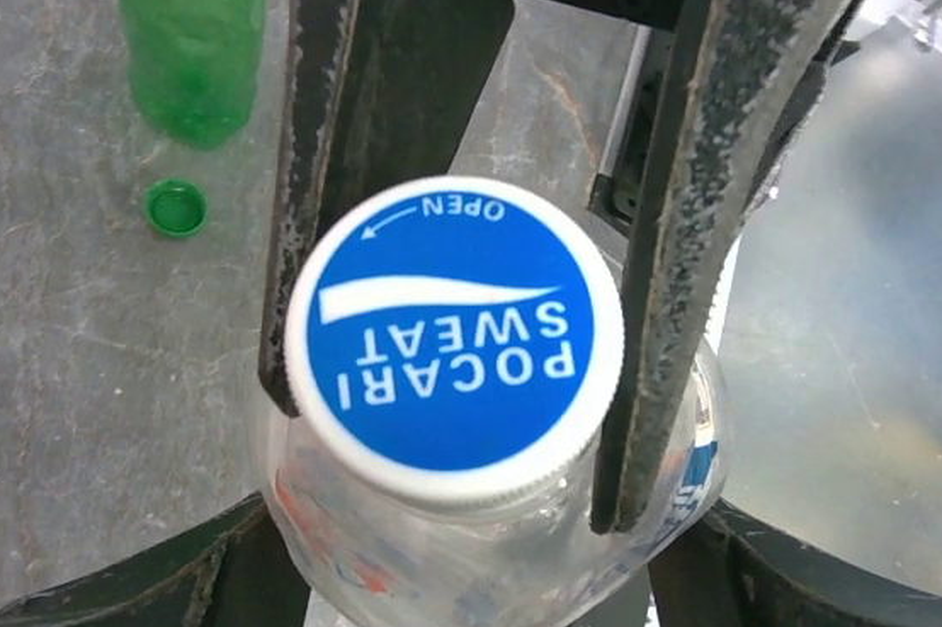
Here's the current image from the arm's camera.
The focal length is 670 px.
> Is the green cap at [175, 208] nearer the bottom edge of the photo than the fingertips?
no
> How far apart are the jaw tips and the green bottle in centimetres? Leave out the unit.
23.6
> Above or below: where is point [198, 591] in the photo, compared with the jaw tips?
below
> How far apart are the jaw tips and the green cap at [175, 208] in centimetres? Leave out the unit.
28.5
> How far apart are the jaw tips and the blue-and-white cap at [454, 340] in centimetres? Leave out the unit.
9.6
